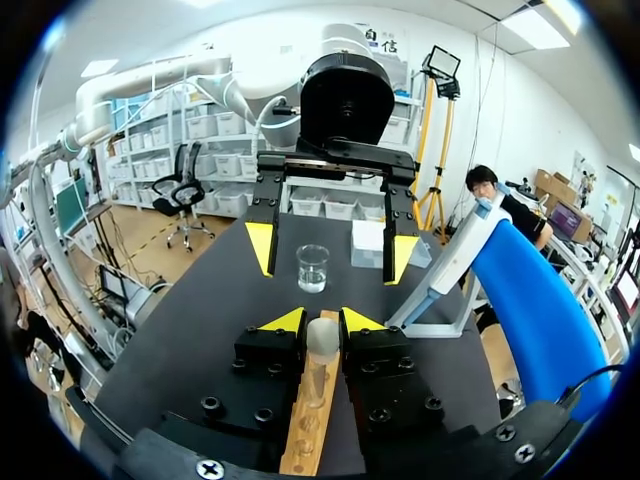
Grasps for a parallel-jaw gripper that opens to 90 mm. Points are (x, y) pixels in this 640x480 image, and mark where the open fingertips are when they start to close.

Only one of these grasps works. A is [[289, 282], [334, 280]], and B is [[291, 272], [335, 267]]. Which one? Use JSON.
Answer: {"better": "B", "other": "slips"}

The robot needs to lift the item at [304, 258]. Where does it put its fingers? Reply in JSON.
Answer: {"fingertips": [[292, 264], [333, 266]]}

